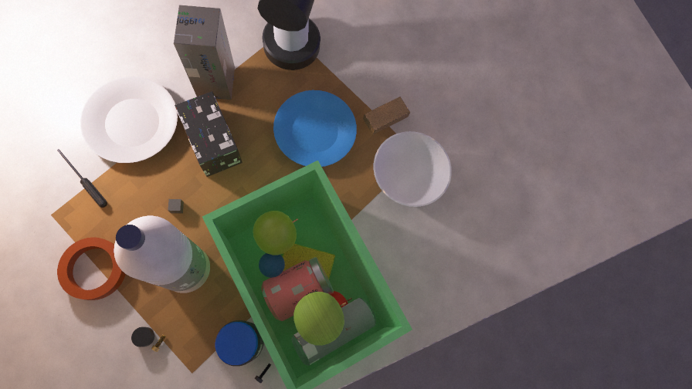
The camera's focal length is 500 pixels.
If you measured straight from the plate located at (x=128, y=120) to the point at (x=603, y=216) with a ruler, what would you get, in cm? approximately 95.8 cm
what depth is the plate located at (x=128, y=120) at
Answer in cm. approximately 96.3 cm
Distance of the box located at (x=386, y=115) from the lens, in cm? approximately 99.2 cm
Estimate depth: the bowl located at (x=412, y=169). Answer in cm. approximately 98.8 cm
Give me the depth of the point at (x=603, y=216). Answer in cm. approximately 100.1 cm
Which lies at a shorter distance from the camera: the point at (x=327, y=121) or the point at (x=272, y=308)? the point at (x=272, y=308)
